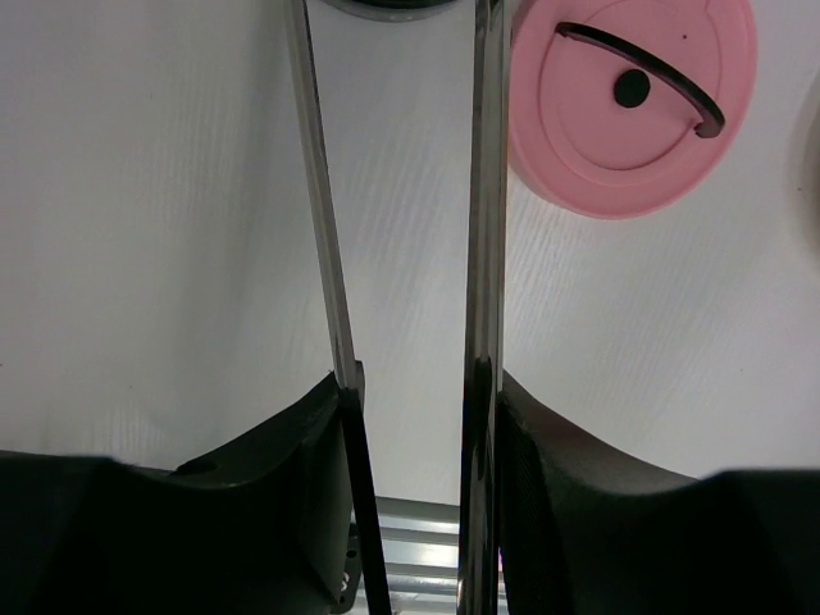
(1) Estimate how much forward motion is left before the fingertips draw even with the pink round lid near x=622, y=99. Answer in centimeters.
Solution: 13.9 cm.
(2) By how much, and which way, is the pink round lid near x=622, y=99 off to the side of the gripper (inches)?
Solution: 3.6 in right.
